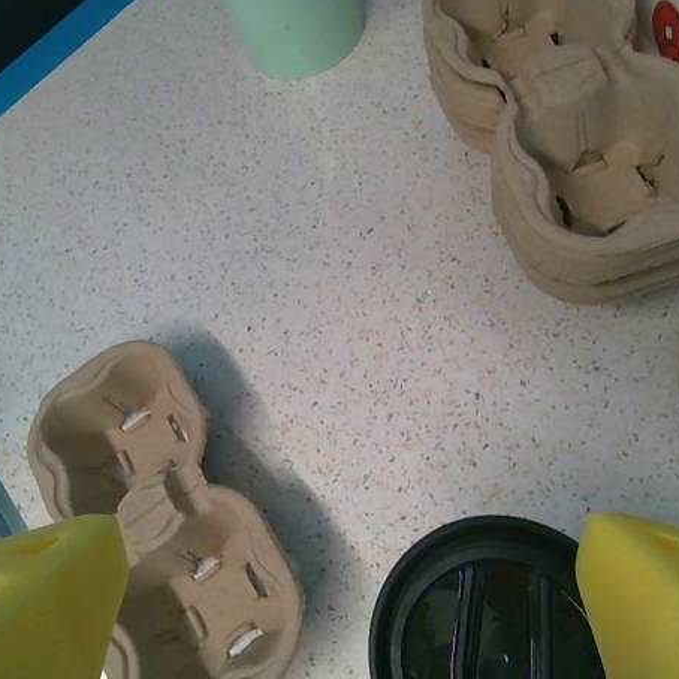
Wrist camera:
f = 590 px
Q: Reading the picture upward from its lower edge, which comes last, the mint cup or the single brown cup carrier?
A: the mint cup
Q: To narrow the gap between the black lid and the mint cup by nudging only the mint cup, which side of the mint cup do you touch, left or right, in the camera's view?
A: left
Q: Someone told to hand over the left one of the black lid and the single brown cup carrier, as seen in this photo, gives the black lid. Was that wrong?
A: yes
Q: Taking error as where the robot ended minus where it should be, in image x increasing rightward: if it should be at the single brown cup carrier but ended at the mint cup, is the error negative or positive?
A: positive
